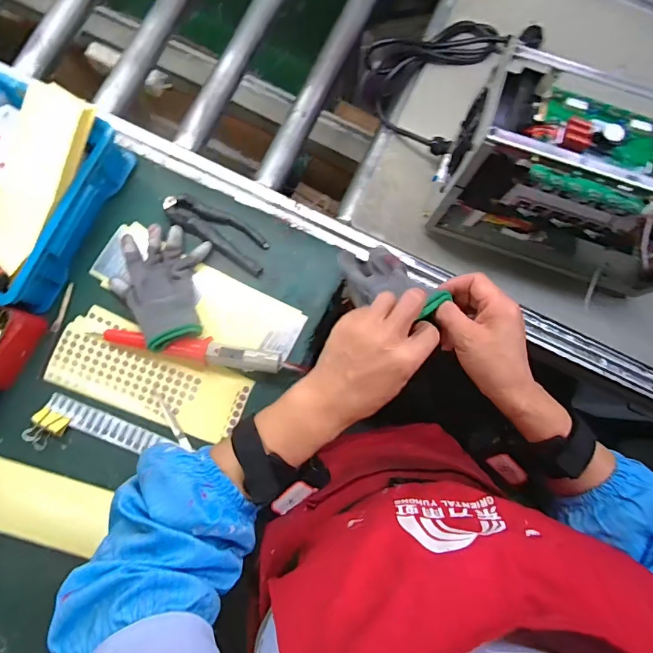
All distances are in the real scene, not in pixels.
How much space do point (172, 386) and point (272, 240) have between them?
257 mm

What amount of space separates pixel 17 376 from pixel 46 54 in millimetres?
558

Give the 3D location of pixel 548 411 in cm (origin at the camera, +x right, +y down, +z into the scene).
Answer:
(19.1, 7.3, 37.7)

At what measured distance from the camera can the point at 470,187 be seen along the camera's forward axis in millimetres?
561

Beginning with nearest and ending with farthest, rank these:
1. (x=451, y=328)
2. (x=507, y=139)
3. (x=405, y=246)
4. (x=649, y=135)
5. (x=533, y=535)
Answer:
(x=533, y=535) → (x=451, y=328) → (x=507, y=139) → (x=649, y=135) → (x=405, y=246)

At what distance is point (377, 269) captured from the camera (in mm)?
465

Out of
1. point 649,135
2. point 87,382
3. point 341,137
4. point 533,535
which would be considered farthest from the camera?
point 341,137

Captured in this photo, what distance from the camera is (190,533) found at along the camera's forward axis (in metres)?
0.315

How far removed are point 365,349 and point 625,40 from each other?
94.7cm

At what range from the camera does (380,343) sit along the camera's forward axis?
353 millimetres

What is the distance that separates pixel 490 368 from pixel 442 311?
0.066 meters

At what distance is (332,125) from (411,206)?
43.4 cm

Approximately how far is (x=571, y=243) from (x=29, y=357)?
0.833m

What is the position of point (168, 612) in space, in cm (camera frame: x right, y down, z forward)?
(-10.4, 18.8, 28.7)

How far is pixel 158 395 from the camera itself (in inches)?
24.16

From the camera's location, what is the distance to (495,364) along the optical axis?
1.222ft

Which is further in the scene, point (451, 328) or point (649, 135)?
point (649, 135)

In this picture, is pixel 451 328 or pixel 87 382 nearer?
pixel 451 328

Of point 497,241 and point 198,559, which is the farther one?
point 497,241

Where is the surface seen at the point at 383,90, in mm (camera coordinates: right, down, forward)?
(96, -400, 741)

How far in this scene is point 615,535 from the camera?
0.346 metres

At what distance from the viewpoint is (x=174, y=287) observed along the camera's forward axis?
0.617 m

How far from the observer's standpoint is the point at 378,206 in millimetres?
700
